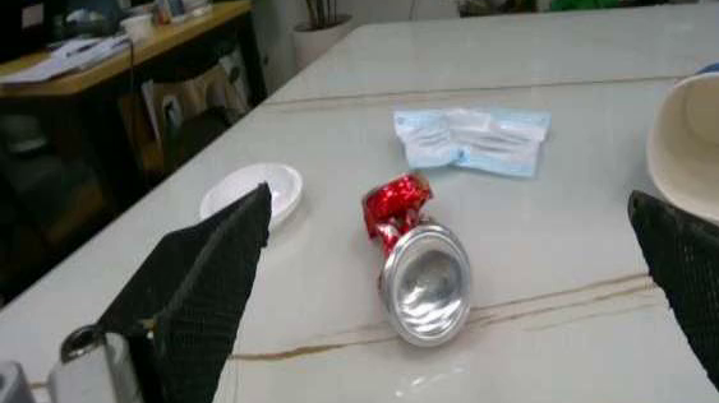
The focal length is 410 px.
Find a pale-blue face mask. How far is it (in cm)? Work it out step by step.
Location: (489, 139)
Edge pixels: (398, 135), (539, 144)
Span in the image = sqrt((539 - 398)^2 + (144 - 135)^2) = 141 px
True span ≈ 14.5 cm
Depth = focal length * true span / span in the image = 410 * 14.5 / 141 = 42.2 cm
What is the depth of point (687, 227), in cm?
9.5
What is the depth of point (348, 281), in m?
0.311
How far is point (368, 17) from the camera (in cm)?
258.0
